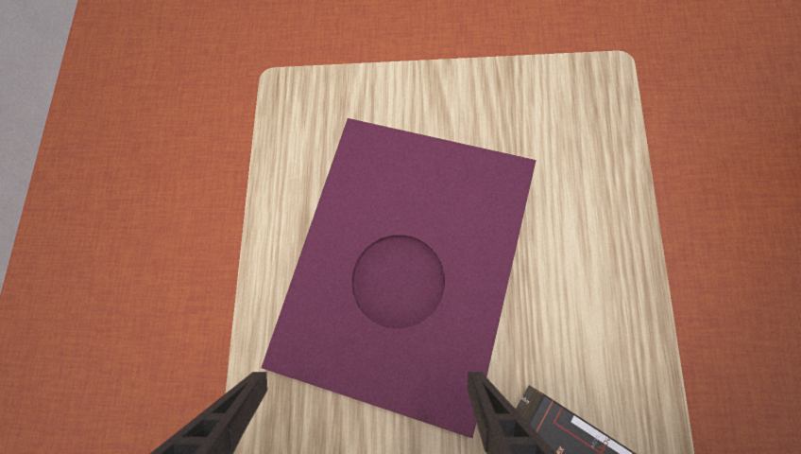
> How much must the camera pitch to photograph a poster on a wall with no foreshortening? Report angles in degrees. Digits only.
75
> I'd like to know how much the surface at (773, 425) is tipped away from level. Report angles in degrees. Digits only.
0
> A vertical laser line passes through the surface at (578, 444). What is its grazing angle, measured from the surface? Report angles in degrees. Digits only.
90
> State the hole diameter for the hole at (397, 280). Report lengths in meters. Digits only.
0.049
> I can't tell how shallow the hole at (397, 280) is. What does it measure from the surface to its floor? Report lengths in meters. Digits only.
0.006
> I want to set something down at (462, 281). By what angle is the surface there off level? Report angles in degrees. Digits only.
0
